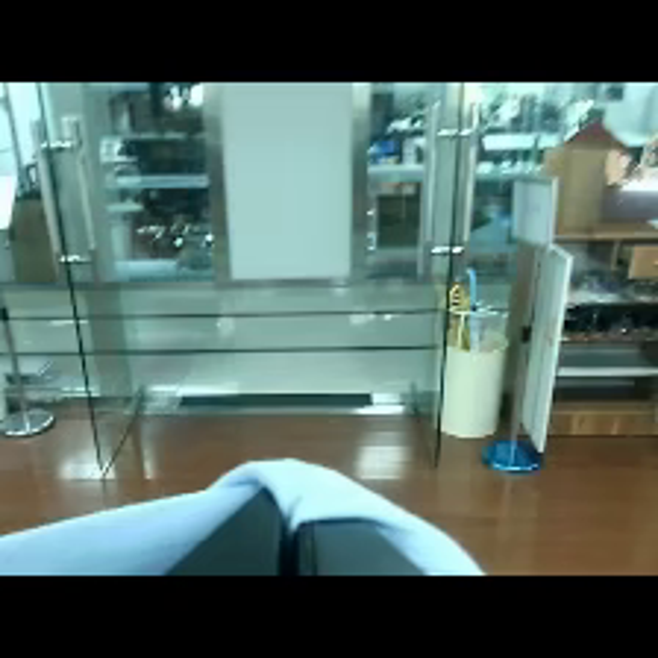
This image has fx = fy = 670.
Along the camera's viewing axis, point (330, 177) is 154.9cm out.
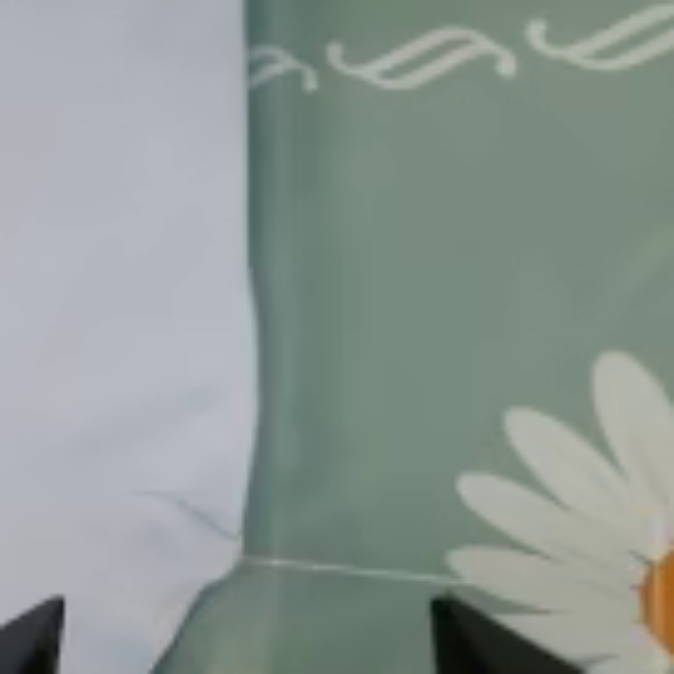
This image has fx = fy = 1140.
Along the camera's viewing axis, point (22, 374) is 26.5cm out.
